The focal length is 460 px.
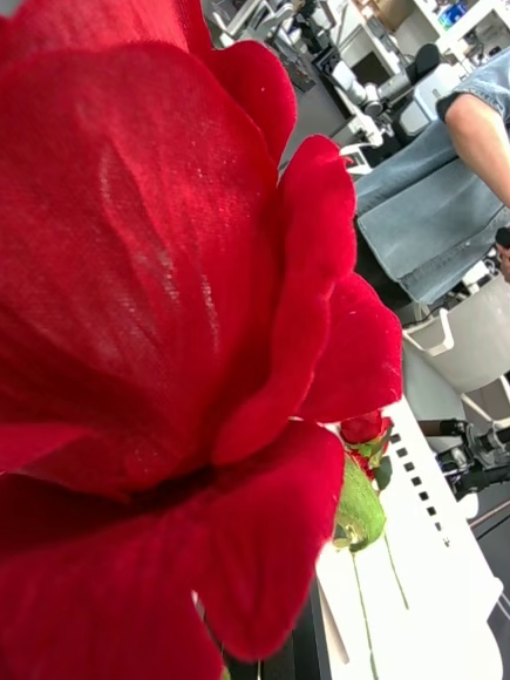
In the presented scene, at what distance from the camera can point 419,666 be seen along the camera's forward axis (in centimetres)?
64.7

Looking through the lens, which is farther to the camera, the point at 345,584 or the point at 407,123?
the point at 407,123

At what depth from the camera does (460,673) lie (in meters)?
0.704

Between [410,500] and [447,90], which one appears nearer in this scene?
[410,500]

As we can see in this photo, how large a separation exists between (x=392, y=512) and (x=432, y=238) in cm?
78.3

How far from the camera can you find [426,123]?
5.486 feet

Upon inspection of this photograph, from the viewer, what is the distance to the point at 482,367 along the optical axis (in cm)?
186.3

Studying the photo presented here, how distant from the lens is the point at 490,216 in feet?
3.903

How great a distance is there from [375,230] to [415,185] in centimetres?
15.5

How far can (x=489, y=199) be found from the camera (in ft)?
3.844

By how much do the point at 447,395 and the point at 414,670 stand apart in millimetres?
1347

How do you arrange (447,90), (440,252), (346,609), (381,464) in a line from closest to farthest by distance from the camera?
(346,609) < (381,464) < (440,252) < (447,90)

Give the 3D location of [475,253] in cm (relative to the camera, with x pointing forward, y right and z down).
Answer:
(125.3, 60.9, -23.9)

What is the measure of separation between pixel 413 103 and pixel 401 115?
5.9cm

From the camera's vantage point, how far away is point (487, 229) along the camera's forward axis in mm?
1210

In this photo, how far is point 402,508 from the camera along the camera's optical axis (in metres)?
0.759

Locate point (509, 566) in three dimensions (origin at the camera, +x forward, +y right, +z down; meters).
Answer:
(2.692, 1.500, 1.340)
